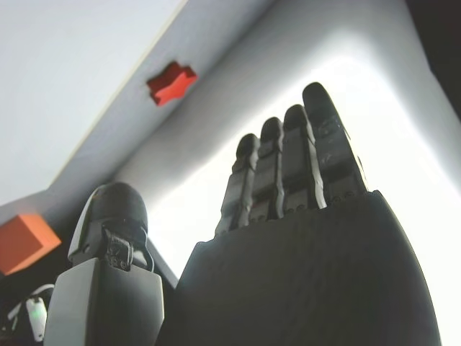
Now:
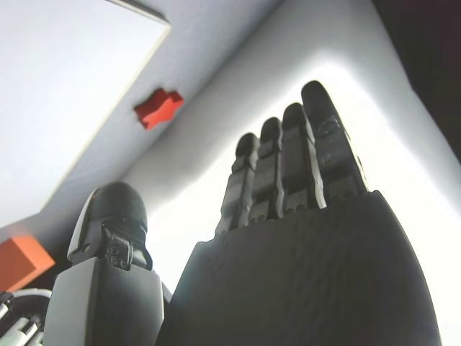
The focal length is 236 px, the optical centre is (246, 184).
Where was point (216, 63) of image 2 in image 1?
[231, 40]
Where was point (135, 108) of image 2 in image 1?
[147, 82]
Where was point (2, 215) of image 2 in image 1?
[11, 188]
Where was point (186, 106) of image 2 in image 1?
[198, 83]
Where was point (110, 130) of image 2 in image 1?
[122, 105]
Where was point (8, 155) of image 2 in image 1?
[20, 122]
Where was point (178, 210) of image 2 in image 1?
[185, 194]
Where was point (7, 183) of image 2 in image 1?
[17, 154]
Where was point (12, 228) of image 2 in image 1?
[18, 205]
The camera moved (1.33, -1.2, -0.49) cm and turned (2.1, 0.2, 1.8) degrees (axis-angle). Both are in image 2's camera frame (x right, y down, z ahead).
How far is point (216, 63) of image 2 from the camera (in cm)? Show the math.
Same point in image 1: (231, 40)
Lens distortion: small
Corrected for the turn = (231, 40) rotated by (-2.1, -0.2, -1.8) degrees = (226, 52)
Shift in y = 52 - 63 = -11 px
Pixels from centre = 52 - 184 = -132 px
Depth = (focal length * move down - pixels from centre * move ahead) / shift = (236 * (-1.2) - (-132) * (-0.49)) / (-11) = (-283.2 - 64.68) / (-11) = -347.88 / (-11) = 31.6 cm
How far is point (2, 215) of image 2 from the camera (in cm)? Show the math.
Same point in image 1: (11, 188)
Lens distortion: too large to triangulate
Estimated depth ~ 25.2 cm
